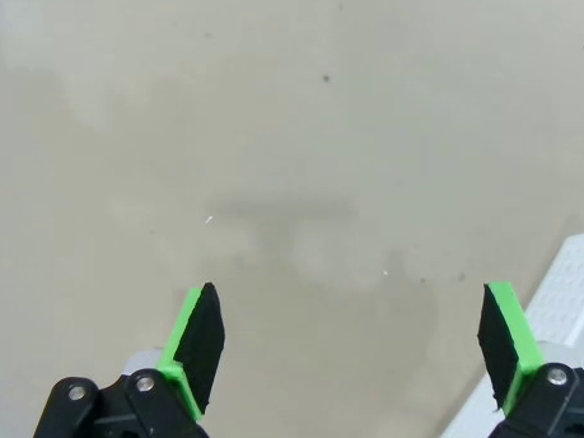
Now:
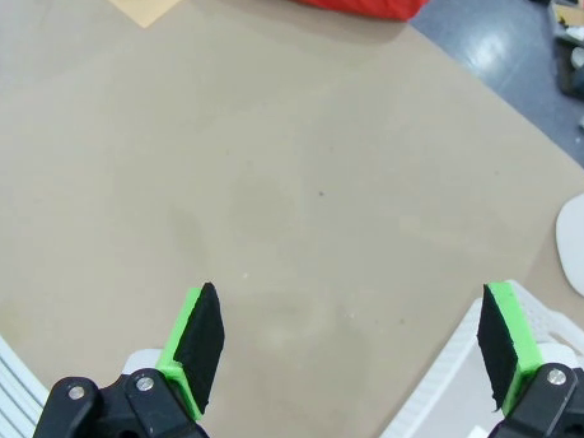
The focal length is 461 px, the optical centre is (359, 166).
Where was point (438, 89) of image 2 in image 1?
out of view
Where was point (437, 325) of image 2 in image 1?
[513, 278]
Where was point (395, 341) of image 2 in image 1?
[451, 309]
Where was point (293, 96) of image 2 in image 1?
out of view
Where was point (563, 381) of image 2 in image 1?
on the gripper
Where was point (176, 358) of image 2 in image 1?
on the gripper
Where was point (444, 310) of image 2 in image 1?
[523, 254]
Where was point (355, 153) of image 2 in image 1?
[378, 13]
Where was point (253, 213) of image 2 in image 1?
[217, 114]
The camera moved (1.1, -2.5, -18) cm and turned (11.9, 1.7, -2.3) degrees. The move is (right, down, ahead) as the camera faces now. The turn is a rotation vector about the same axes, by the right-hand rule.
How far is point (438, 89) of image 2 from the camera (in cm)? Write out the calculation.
Match in image 1: out of view, so can't triangulate
Depth ≈ 55.4 cm
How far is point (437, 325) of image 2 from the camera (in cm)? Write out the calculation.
Match in image 1: (513, 278)
Lens distortion: too large to triangulate
Depth ≈ 45.3 cm
